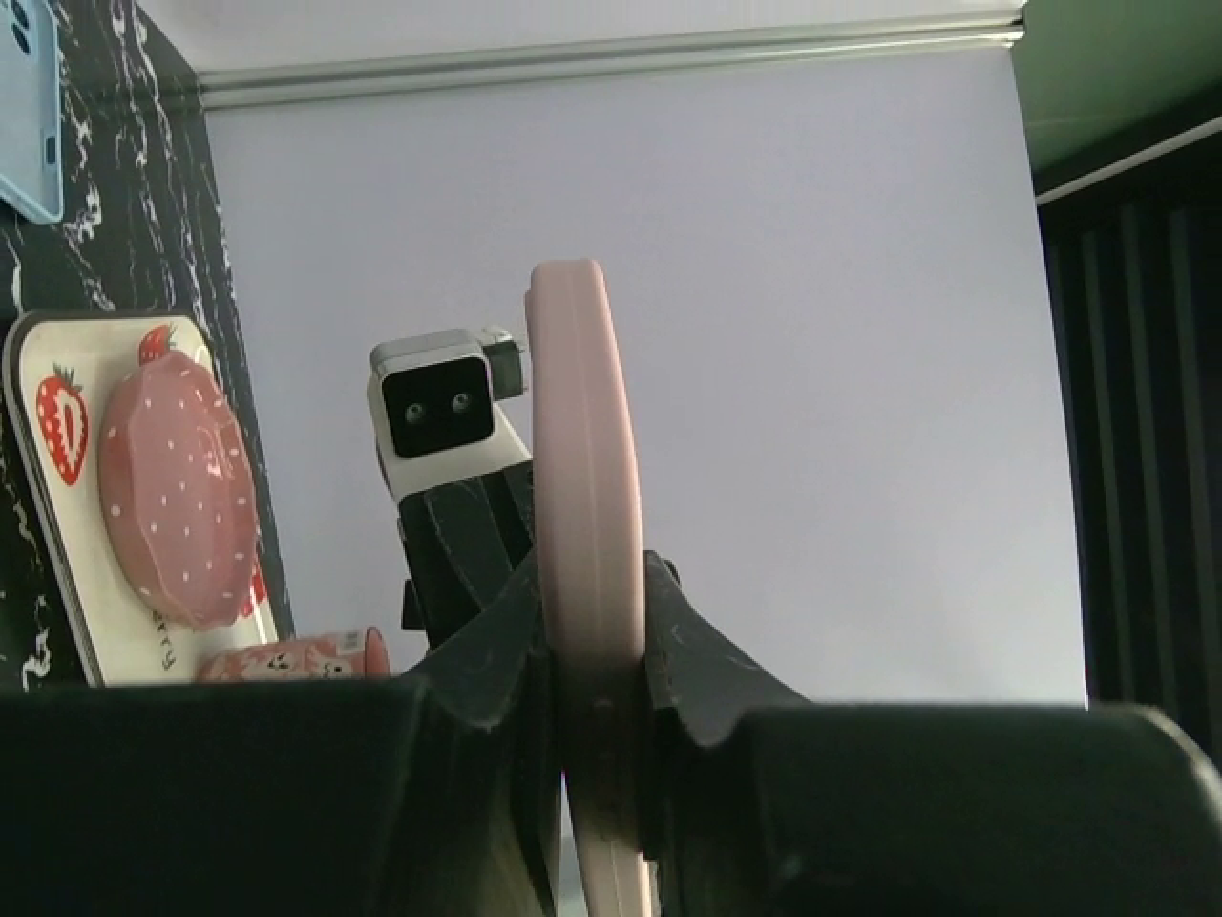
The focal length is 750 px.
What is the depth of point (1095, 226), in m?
2.18
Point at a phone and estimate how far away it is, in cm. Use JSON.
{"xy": [31, 170], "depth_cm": 41.1}
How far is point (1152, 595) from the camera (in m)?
2.14
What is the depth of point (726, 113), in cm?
86.7
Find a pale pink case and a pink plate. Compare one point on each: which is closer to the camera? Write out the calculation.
Pale pink case: pixel (587, 488), depth ≈ 8.7 cm
Pink plate: pixel (176, 482), depth ≈ 50.9 cm
Depths: 8.7 < 50.9
Closer to the camera: pale pink case
